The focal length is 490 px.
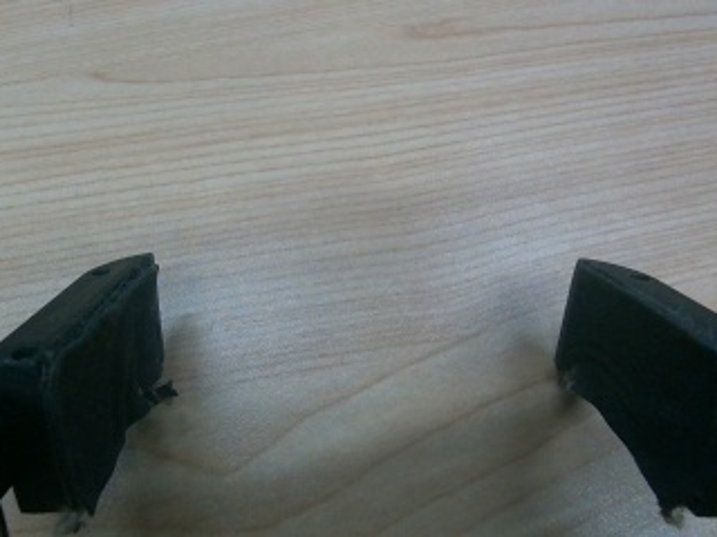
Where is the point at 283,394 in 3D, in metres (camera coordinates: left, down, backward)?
(0.016, 0.026, -0.099)

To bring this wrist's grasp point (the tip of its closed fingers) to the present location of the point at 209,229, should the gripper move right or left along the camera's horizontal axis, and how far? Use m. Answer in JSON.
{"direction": "left", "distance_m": 0.035}

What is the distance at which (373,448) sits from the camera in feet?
0.314

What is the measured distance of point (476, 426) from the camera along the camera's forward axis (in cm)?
9.9

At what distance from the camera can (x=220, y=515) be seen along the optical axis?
3.47 inches

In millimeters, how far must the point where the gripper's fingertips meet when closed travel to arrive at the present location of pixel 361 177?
32

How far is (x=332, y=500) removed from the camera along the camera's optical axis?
0.299 feet

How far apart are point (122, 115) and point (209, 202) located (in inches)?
1.52

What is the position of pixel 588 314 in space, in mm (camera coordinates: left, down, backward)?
(-39, 8, -85)

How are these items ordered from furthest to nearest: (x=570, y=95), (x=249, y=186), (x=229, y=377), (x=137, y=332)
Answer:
(x=570, y=95), (x=249, y=186), (x=229, y=377), (x=137, y=332)

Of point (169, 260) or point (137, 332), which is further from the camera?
point (169, 260)

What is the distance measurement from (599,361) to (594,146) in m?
0.073

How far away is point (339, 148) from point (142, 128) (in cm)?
5.3

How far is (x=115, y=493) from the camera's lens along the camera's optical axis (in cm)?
8.8

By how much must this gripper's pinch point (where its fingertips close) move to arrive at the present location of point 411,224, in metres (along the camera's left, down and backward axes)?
(-0.013, -0.018, -0.005)

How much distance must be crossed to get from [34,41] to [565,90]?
15.5 centimetres

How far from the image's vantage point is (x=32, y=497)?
2.39 inches

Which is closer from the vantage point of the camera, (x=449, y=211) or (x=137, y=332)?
(x=137, y=332)

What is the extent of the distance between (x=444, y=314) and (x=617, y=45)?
105mm

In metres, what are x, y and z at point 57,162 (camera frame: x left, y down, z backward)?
(0.078, -0.027, -0.119)

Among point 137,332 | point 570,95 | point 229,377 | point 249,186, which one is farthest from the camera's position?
point 570,95

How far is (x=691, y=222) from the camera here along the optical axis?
12.5cm

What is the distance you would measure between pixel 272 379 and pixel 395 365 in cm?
2.6

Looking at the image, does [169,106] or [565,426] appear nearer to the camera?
[565,426]

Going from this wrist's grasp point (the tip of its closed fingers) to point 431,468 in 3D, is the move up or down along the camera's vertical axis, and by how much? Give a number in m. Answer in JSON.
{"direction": "down", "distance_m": 0.031}

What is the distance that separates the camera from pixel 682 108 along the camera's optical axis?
0.466ft

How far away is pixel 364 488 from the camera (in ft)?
0.303
